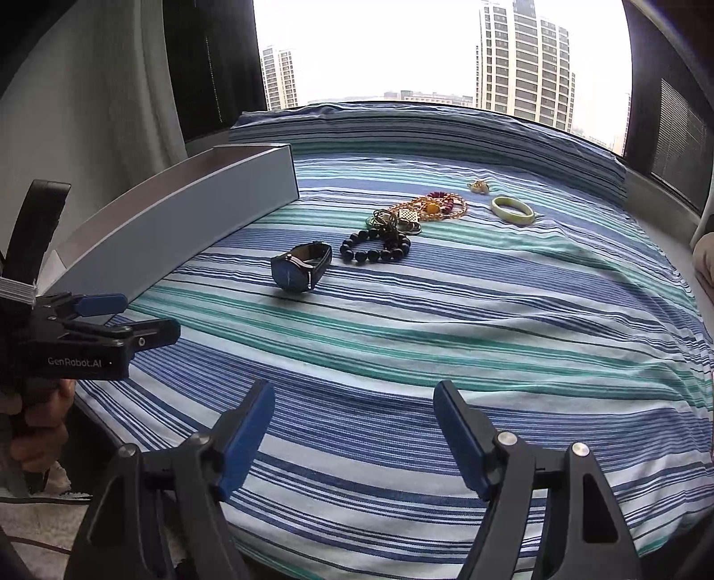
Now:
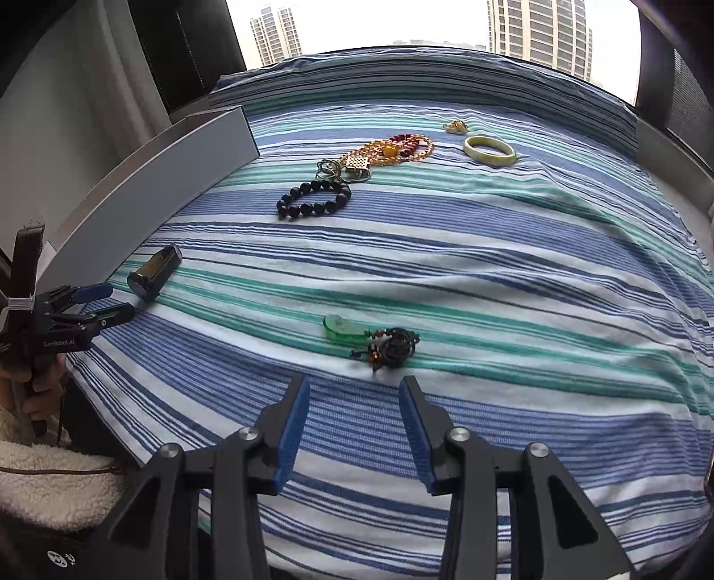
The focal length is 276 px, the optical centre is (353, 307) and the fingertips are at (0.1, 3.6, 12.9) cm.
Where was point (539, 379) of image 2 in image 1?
[586, 391]
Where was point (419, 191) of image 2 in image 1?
[466, 246]
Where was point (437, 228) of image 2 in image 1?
[490, 279]
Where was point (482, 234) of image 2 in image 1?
[524, 284]
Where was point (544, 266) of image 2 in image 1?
[571, 308]
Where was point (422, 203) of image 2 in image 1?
[471, 257]
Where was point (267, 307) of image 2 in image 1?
[356, 345]
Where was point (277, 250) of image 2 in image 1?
[353, 292]
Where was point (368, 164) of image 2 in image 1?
[418, 218]
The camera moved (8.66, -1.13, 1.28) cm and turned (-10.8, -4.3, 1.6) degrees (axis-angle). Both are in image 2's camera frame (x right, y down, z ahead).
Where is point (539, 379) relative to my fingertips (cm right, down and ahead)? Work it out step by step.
In image 1: (586, 391)
Lens distortion: too large to triangulate
Depth by eye: about 14.2 cm
Right of the camera: about 11.9 cm
Down from the camera: about 4.6 cm
Offset = (right, down, depth) - fingertips = (11.9, 4.6, 14.2) - (0.1, 3.6, 12.9) = (11.8, 1.0, 1.3) cm
Is that point where the fingertips would close? no
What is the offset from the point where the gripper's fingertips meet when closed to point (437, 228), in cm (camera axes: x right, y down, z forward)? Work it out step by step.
In image 1: (490, 279)
Lens distortion: too large to triangulate
Depth by eye: about 22.6 cm
Right of the camera: about 7.3 cm
Down from the camera: about -6.9 cm
Offset = (right, down, depth) - fingertips = (7.3, -6.9, 22.6) - (0.1, 3.6, 12.9) = (7.2, -10.5, 9.7) cm
Is that point where the fingertips would close? no
